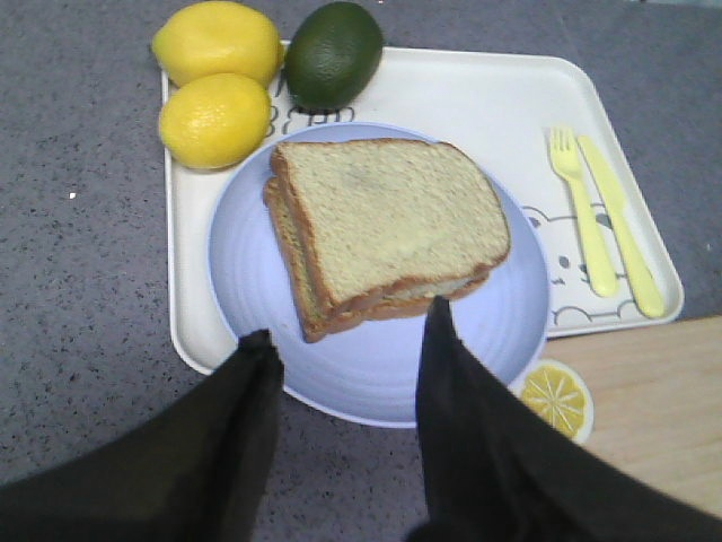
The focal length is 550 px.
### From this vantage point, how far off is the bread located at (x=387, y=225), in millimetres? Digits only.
323

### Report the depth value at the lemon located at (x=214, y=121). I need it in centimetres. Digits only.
34.7

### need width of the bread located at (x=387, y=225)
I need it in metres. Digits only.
0.147

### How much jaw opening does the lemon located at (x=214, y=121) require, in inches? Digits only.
2.7

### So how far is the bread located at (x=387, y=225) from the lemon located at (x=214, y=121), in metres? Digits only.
0.128

